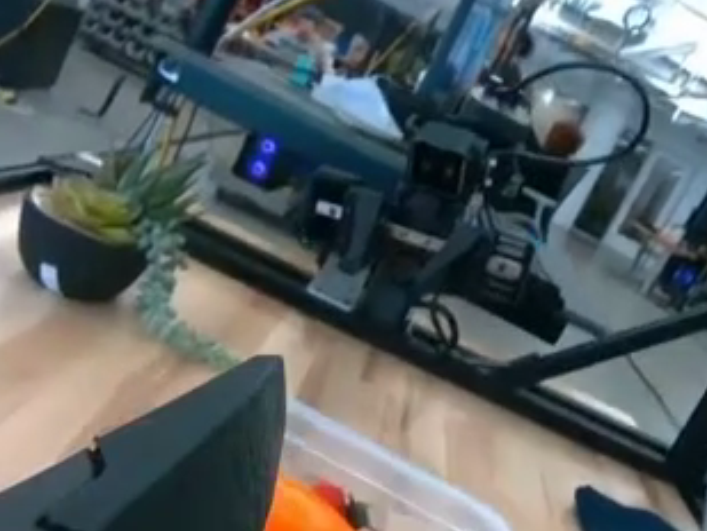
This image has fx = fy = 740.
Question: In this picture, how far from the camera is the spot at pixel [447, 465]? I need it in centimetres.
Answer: 59.8 cm

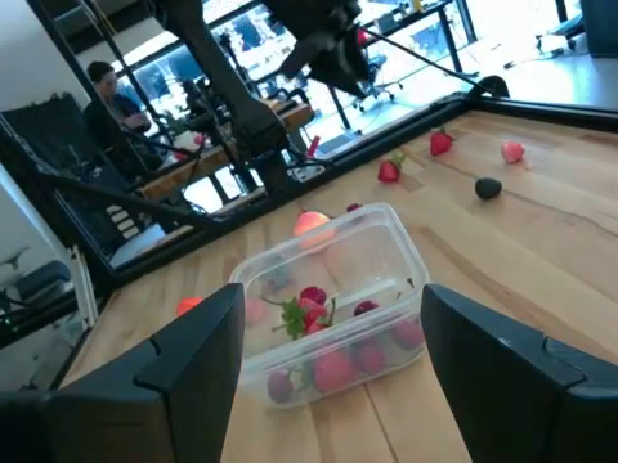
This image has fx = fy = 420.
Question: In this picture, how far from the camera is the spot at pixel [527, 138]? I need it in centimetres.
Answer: 54.9 cm

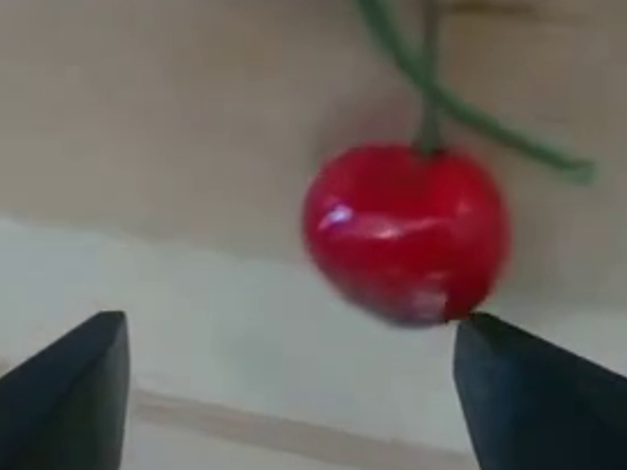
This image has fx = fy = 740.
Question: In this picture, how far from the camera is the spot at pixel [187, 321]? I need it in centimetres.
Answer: 13.1 cm

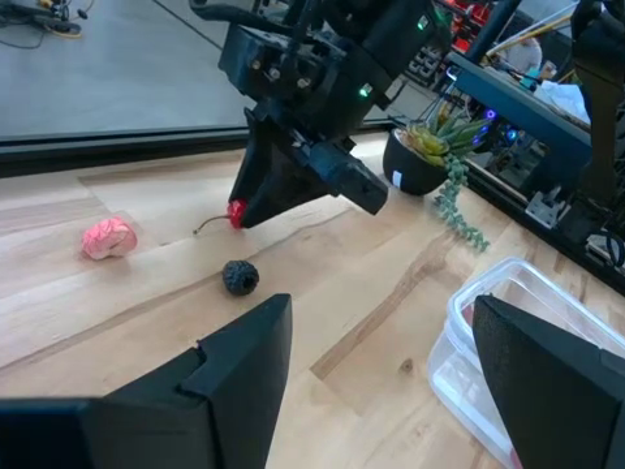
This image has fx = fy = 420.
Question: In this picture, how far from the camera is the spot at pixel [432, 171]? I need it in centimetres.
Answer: 54.3 cm

